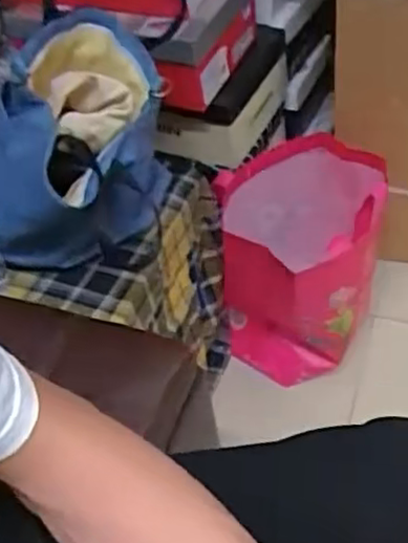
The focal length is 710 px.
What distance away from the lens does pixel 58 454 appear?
0.37m

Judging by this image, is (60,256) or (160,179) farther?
(160,179)

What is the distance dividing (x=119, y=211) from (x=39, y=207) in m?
0.10

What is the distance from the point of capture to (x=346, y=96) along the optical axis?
1.12m

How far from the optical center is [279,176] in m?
1.05

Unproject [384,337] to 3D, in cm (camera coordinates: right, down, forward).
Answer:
(30.0, 10.9, 116.3)

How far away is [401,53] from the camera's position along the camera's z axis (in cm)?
101.7

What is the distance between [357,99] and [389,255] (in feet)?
0.96

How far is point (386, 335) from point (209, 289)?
316 millimetres

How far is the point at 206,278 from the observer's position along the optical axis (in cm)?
106.2

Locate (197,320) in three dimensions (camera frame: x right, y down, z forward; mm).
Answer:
(-9, 73, 1061)

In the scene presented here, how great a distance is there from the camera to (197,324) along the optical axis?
106.4 cm

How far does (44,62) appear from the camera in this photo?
3.083 ft

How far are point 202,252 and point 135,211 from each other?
0.26 meters

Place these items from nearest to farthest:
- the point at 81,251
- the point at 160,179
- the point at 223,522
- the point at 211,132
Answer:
the point at 223,522
the point at 81,251
the point at 160,179
the point at 211,132

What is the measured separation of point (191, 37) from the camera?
94.3 centimetres

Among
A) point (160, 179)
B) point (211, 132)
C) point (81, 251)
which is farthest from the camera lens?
point (211, 132)

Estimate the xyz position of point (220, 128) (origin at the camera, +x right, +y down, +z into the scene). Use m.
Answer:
(0.026, -0.218, 1.091)

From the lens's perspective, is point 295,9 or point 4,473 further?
point 295,9

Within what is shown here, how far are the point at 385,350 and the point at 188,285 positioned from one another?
0.38 meters

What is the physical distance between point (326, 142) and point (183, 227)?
0.24 metres

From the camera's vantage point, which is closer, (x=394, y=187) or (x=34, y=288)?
(x=34, y=288)

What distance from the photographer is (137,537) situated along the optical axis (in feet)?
1.16
